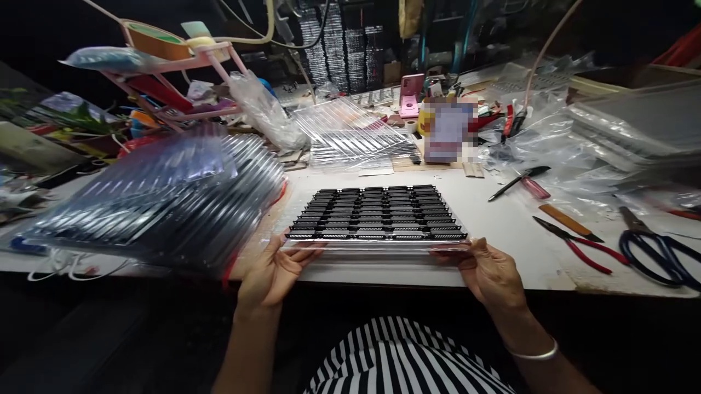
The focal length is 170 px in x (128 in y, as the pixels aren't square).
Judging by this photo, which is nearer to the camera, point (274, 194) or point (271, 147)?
point (274, 194)

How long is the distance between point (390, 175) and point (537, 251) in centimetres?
33.0

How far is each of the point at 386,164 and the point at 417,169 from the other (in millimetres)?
88

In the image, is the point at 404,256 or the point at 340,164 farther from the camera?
the point at 340,164

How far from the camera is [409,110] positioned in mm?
651

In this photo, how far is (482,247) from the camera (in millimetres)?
227

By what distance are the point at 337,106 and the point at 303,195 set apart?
0.420 m

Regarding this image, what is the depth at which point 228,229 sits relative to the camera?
331 mm

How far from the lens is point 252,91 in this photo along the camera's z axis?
507mm

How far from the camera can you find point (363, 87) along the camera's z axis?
237.2cm

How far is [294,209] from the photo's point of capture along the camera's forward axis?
368mm

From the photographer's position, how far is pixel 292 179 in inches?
19.68

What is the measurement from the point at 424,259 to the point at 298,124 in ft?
1.915

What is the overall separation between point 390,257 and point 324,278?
0.393ft

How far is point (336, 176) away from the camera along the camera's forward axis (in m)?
0.482

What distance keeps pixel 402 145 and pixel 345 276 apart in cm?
43.8

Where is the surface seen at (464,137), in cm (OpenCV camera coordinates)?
(27.0, -19.7, 43.1)

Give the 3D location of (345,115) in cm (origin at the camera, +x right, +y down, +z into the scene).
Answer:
(-3.9, -33.9, 54.3)

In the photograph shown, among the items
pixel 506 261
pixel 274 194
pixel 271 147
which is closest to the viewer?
pixel 506 261

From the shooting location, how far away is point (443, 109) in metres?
0.439

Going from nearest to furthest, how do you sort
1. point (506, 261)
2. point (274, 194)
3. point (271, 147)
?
1. point (506, 261)
2. point (274, 194)
3. point (271, 147)

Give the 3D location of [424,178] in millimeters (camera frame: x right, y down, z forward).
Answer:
(164, -57, 420)

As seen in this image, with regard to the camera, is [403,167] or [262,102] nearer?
[403,167]
